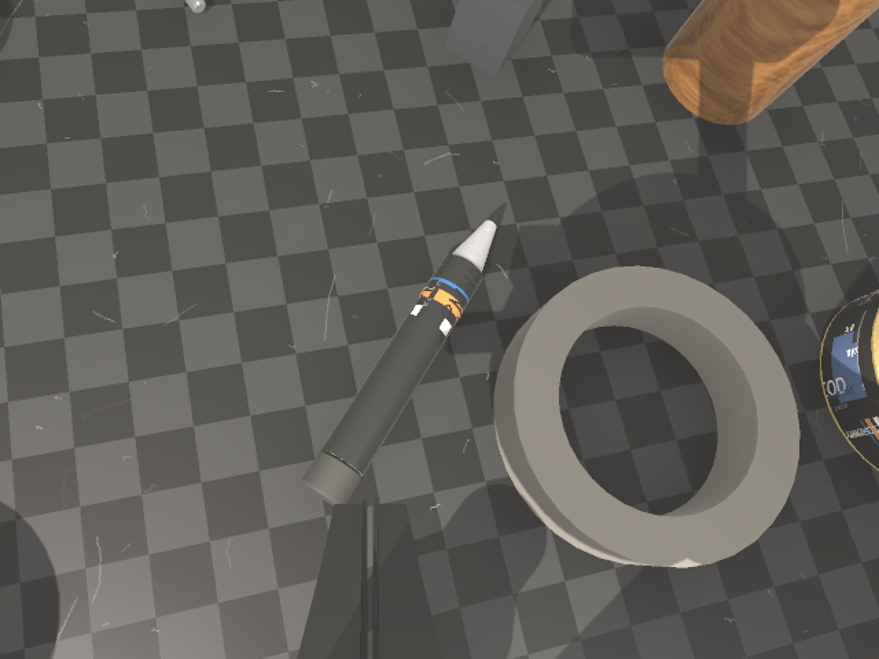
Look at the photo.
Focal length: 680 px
left or right from the gripper to the cylinder @ (753, 51) - right
lateral correction for the roll of tape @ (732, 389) - 14 cm to the right
side shift to align with the marker - 1 cm to the right
lateral move to align with the spot at pixel (736, 564) - 14 cm to the right
jaw tips to the marker forward along the gripper's pointing direction - 12 cm
